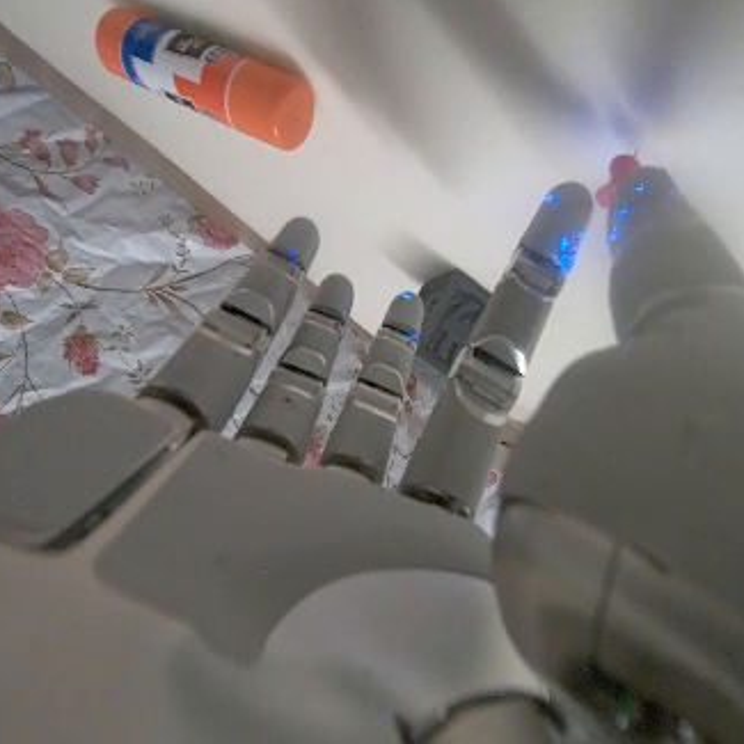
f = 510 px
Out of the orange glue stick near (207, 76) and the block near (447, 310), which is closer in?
the orange glue stick
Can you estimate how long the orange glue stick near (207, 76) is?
0.103 meters
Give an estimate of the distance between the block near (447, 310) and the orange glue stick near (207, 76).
0.157 meters
